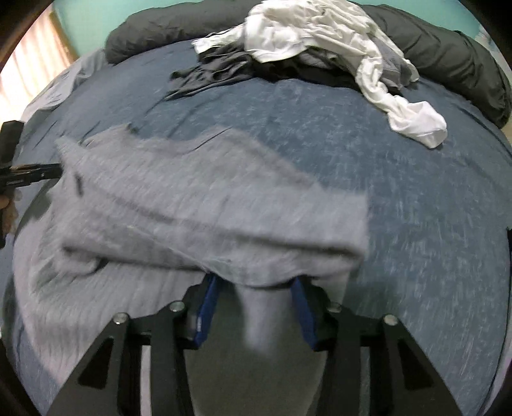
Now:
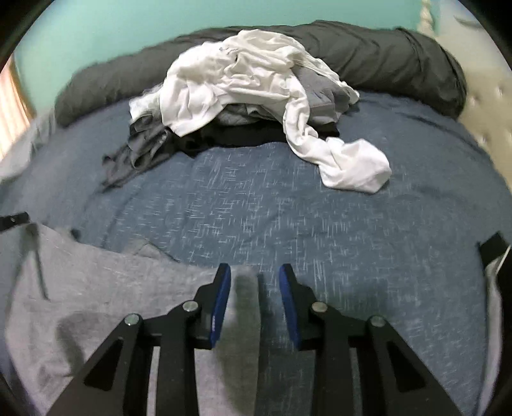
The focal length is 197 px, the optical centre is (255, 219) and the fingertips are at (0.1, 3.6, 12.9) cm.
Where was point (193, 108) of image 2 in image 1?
[277, 43]
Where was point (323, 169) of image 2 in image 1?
[392, 116]
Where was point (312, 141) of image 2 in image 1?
[383, 93]
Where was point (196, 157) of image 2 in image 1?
[276, 82]
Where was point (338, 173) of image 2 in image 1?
[405, 121]
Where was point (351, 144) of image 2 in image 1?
[416, 103]
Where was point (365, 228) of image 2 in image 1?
[426, 169]
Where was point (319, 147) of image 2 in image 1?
[389, 99]
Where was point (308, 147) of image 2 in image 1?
[380, 96]
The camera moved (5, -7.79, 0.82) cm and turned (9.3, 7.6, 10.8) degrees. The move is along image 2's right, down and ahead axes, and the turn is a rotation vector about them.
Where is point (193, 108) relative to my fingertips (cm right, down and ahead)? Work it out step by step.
In image 1: (277, 43)
Lens distortion: too large to triangulate
Depth by eye ≈ 26.2 cm
Right of the camera ≈ -9.7 cm
Down from the camera ≈ -17.2 cm
From the fingertips = (right, down, depth) - fingertips = (-9.7, -17.2, 26.2) - (0.1, 3.6, 12.9) = (-9.8, -20.8, 13.3) cm
If I closed now, would that point be between the fingertips? no
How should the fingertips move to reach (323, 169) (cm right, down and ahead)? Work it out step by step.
In image 1: (392, 116)
Lens distortion: too large to triangulate
Depth by eye ≈ 23.9 cm
Right of the camera ≈ 8.8 cm
Down from the camera ≈ -6.4 cm
From the fingertips = (right, down, depth) - fingertips = (8.8, -6.4, 23.9) - (0.1, 3.6, 12.9) = (8.7, -10.0, 11.0) cm
If I closed now, would that point be between the fingertips? no
